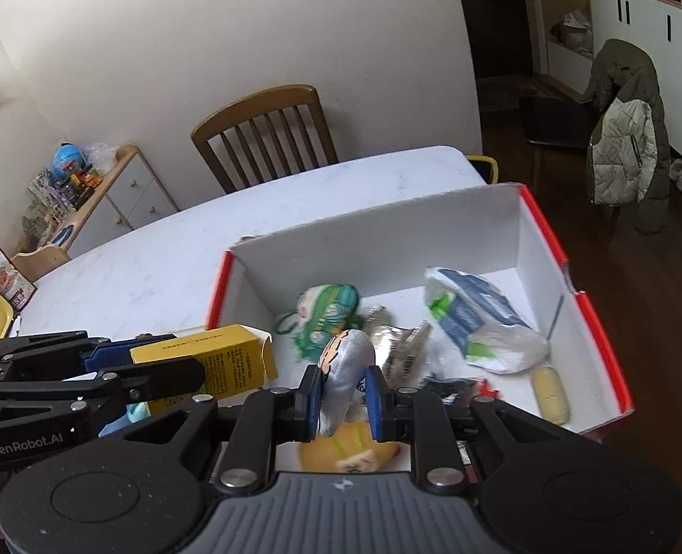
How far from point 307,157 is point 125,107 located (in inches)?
28.97

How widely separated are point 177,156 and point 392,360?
4.210 feet

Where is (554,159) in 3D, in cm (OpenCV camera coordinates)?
(116.2, -65.5, 159.9)

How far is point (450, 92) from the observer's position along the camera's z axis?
3.615ft

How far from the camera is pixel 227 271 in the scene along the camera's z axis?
31.2 centimetres

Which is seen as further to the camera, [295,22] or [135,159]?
[135,159]

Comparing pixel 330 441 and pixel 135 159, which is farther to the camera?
pixel 135 159

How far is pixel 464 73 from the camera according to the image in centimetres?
104.5

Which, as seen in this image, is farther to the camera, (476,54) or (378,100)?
(476,54)

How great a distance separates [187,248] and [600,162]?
1207 mm

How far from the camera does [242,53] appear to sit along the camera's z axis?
0.97 m

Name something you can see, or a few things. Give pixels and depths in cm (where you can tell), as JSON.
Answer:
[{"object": "pale plush doll", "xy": [342, 375], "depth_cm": 13.3}, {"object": "blue-and-white plastic packet", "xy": [477, 324]}]

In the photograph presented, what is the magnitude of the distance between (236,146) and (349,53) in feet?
1.65

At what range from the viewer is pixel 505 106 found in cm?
209.7

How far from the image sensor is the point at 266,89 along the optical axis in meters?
1.00

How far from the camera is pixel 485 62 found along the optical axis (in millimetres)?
2262

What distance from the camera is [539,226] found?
0.794 feet

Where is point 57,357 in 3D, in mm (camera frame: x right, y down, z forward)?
(-165, 44, 151)
